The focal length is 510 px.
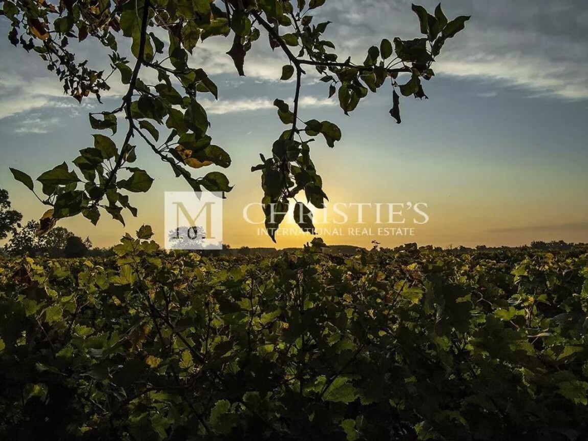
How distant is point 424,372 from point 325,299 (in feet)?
1.51

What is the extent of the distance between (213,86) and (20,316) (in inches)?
44.8

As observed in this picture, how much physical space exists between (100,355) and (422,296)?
1548mm

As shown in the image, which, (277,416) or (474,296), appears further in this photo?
(474,296)

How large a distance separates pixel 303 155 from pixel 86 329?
1283 mm

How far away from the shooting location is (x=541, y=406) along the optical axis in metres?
1.71

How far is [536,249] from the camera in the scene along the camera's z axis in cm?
1753

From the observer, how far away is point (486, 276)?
319cm

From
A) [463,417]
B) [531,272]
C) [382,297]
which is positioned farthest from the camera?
[531,272]

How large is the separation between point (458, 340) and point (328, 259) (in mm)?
1889

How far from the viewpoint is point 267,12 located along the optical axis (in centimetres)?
187

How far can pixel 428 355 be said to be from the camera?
2.00m

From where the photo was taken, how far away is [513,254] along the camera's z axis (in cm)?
1354

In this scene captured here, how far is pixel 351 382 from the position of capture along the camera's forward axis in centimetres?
196

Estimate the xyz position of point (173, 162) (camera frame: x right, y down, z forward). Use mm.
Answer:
(-424, -206, 1820)

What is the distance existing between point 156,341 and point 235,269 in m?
0.47

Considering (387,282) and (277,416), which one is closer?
(277,416)

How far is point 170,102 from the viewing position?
1.91m

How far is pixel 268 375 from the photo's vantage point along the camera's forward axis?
1.81 metres

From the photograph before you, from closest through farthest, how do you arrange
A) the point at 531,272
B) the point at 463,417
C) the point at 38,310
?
the point at 463,417 < the point at 38,310 < the point at 531,272

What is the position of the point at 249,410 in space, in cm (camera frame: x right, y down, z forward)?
(-16, 66, 178)

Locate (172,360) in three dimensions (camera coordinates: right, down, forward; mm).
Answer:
(-449, 518, 1909)

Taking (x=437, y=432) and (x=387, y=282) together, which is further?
(x=387, y=282)
